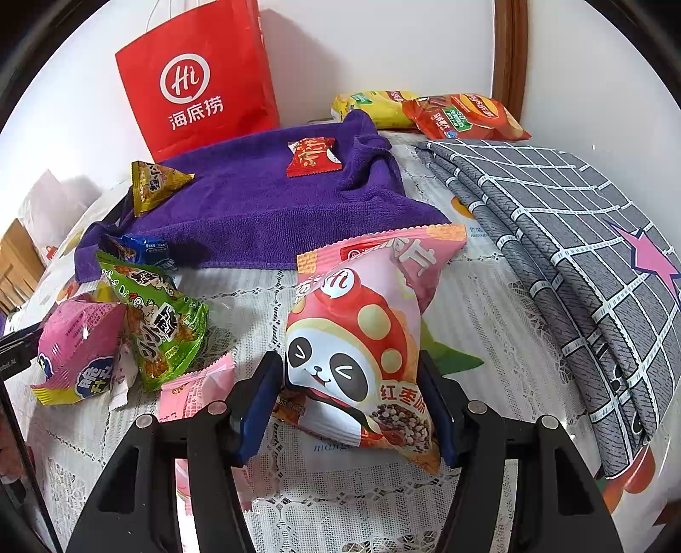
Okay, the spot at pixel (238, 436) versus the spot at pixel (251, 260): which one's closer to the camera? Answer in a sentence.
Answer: The spot at pixel (238, 436) and the spot at pixel (251, 260) differ in depth, and the closer of them is the spot at pixel (238, 436).
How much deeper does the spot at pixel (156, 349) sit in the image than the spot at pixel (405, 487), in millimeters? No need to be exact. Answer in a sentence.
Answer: The spot at pixel (156, 349) is farther from the camera than the spot at pixel (405, 487) by 31 millimetres.
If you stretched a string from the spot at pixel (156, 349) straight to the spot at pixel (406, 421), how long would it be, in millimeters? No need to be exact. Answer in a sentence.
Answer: The distance separating the spot at pixel (156, 349) and the spot at pixel (406, 421) is roughly 128 millimetres.
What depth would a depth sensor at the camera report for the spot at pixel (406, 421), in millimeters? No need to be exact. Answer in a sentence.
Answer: From the viewpoint of this photo, the spot at pixel (406, 421) is 73 millimetres away.
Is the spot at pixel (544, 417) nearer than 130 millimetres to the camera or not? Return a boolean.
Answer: true
